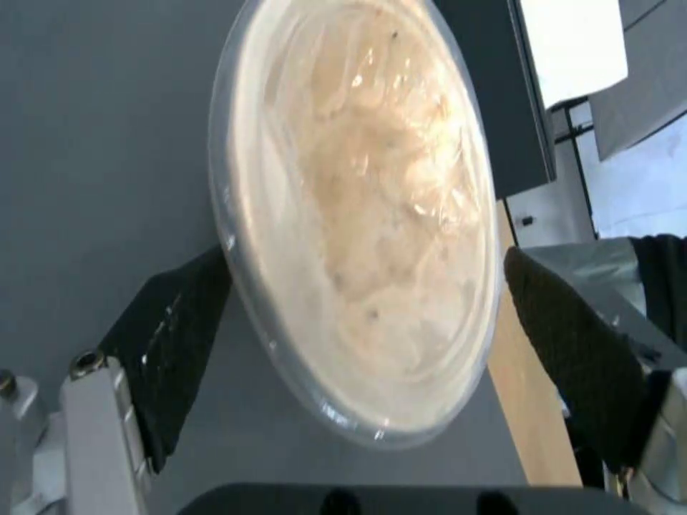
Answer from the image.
Find the depth of point (x=655, y=167).
[1] 2.05 metres
[2] 0.43 metres
[3] 4.47 metres
[4] 0.94 metres
[1]

closer to camera: point (x=649, y=98) or point (x=659, y=192)?
[1] point (x=659, y=192)
[2] point (x=649, y=98)
[2]

How far is point (x=518, y=408) from me, looking through this camera?
[1] 0.28 metres
[2] 0.44 metres
[2]

